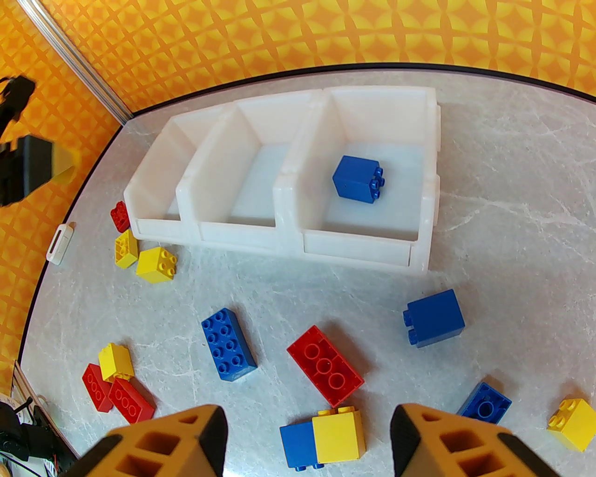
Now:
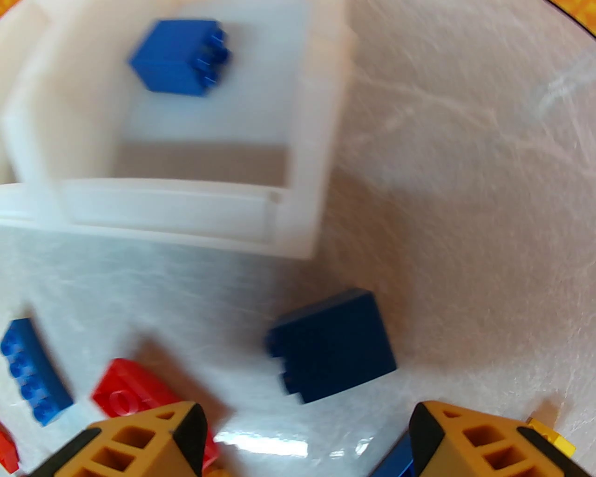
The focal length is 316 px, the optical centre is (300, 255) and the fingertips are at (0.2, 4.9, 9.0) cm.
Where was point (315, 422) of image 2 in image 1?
[422, 376]
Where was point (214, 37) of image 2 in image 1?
[378, 171]
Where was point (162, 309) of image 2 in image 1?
[344, 308]
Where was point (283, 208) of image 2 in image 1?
[415, 248]
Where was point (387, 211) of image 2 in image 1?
[464, 263]
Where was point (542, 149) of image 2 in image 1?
[560, 221]
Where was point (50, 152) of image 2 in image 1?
[299, 214]
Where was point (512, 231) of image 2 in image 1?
[537, 272]
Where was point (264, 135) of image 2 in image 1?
[405, 225]
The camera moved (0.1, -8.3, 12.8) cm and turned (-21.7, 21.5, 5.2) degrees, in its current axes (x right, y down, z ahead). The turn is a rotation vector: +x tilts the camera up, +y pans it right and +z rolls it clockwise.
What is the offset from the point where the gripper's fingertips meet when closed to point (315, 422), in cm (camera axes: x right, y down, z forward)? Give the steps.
Same point in image 1: (422, 376)
Lens distortion: small
Corrected for the turn = (422, 376) rotated by (21.7, -21.5, -5.2) degrees = (297, 241)
Disparity in y = 241 - 422 = -181 px
Pixels from centre = 241 - 255 = -14 px
Depth = (focal length * move down - pixels from centre * move ahead) / disparity = (316 * (-8.3) - (-14) * 12.8) / (-181) = (-2622.8 - (-179.2)) / (-181) = -2443.6 / (-181) = 13.5 cm
Right of the camera ~ 0.7 cm
Down from the camera ~ 8.0 cm
Offset = (right, down, depth) - fingertips = (0.7, 8.0, 13.5) - (0.2, 4.9, 9.0) = (0.5, 3.1, 4.5) cm
If I closed now, would that point be between the fingertips? no
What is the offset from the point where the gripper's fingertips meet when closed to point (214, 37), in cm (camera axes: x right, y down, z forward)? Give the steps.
Same point in image 1: (378, 171)
Lens distortion: too large to triangulate
Estimated depth ~ 11.6 cm
Right of the camera ~ -4.1 cm
Down from the camera ~ -10.4 cm
Offset = (right, down, depth) - fingertips = (-4.1, -10.4, 11.6) - (0.2, 4.9, 9.0) = (-4.3, -15.3, 2.6) cm
If I closed now, would that point be between the fingertips? no
